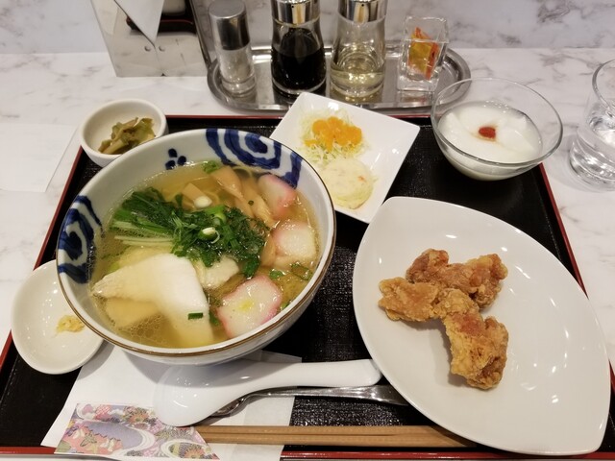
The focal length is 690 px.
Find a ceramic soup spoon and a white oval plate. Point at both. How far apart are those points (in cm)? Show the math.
Ceramic soup spoon: pixel (242, 380), depth ≈ 47.7 cm
White oval plate: pixel (531, 318), depth ≈ 52.3 cm
Difference across the image ≈ 21.9 cm
Depth difference = 52.3 - 47.7 = 4.6 cm
Distance = sqrt(difference across the image^2 + depth difference^2) = sqrt(21.9^2 + 4.6^2) = 22.4 cm
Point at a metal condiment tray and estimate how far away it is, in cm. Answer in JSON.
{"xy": [373, 102], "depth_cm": 71.2}
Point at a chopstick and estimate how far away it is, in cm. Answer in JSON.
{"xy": [333, 435], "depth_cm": 46.5}
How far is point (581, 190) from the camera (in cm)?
63.4
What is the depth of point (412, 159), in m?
0.643
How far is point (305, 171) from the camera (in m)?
0.504
